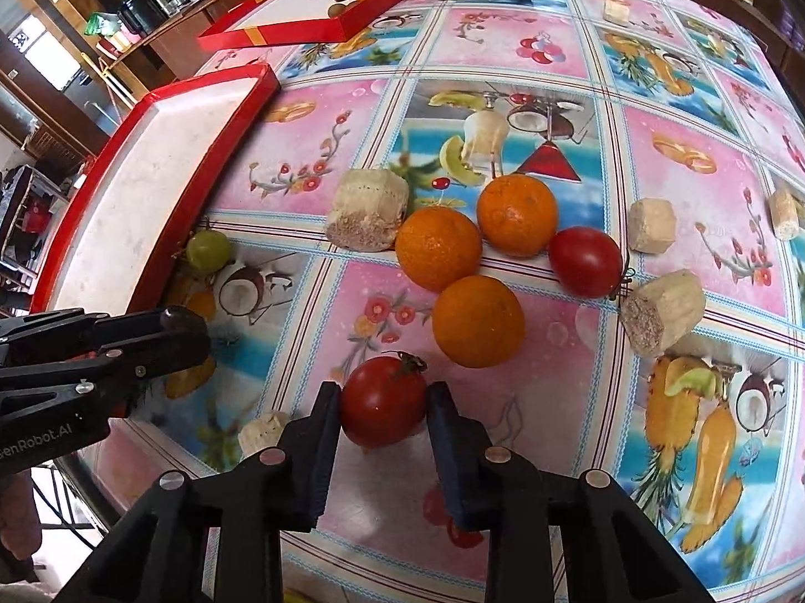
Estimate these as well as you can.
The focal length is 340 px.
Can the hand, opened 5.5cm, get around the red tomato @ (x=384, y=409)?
Yes
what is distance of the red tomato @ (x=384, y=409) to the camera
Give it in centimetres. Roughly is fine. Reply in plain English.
The distance from the camera to the red tomato @ (x=384, y=409) is 10cm.
